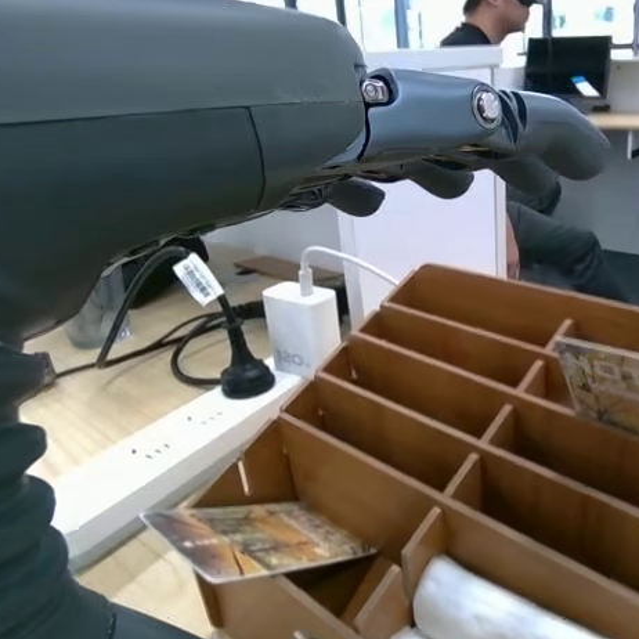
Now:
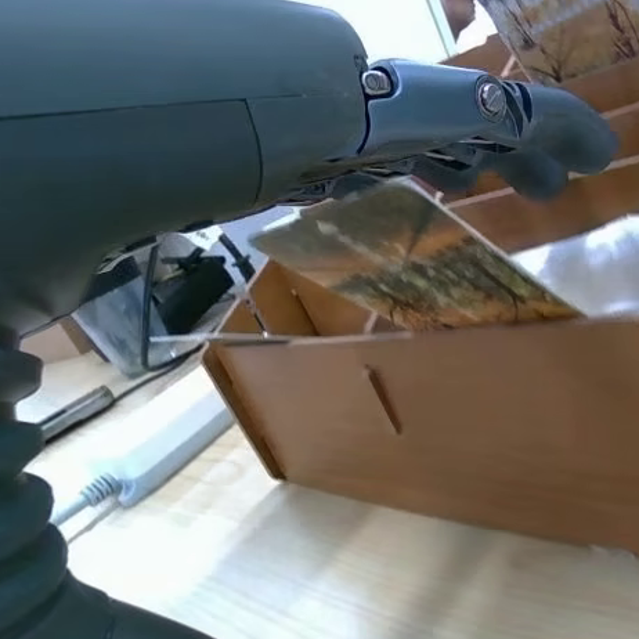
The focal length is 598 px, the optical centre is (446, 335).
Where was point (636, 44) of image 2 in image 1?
out of view
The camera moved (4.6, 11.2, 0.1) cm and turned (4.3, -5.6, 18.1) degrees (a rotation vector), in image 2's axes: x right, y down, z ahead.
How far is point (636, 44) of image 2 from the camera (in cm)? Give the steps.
Same point in image 1: out of view, so can't triangulate
Estimated depth ≈ 18.7 cm
